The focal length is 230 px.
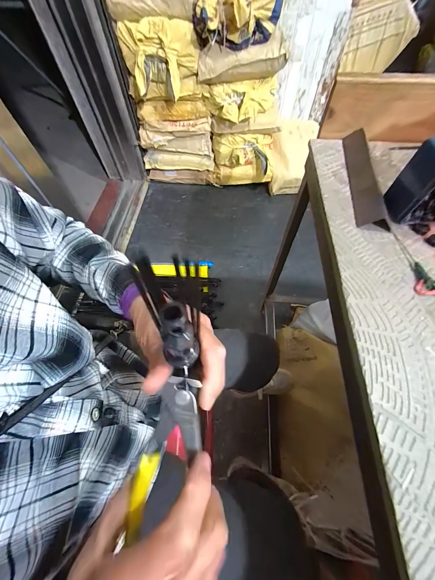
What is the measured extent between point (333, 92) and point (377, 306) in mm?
386

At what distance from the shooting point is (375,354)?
250mm

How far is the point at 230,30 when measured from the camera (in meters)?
1.060

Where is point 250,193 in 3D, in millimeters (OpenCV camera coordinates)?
(241, -706, 1674)

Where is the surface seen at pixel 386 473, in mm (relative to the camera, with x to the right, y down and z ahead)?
(149, 162, 201)

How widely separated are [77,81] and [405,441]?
6.454ft

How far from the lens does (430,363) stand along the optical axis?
0.246 m

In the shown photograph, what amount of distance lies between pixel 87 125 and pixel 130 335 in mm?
1699

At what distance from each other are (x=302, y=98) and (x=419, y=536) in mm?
2230

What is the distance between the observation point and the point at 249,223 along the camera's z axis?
1536 mm

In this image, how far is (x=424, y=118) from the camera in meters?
0.430

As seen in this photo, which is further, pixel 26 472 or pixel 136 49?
pixel 136 49

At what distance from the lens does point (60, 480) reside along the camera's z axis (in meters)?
0.207

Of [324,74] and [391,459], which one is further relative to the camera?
[324,74]

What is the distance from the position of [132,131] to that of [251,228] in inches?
38.41

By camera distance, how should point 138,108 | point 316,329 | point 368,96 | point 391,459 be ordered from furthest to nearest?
point 138,108
point 316,329
point 368,96
point 391,459

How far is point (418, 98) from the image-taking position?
39.7 cm

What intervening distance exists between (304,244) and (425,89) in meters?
1.019

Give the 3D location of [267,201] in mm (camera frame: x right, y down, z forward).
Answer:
(354, -632, 1626)

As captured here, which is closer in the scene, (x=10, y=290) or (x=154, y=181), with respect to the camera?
(x=10, y=290)

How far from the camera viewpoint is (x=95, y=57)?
1.174 metres

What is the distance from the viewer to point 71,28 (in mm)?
1109

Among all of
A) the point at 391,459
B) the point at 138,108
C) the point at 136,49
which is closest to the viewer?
the point at 391,459
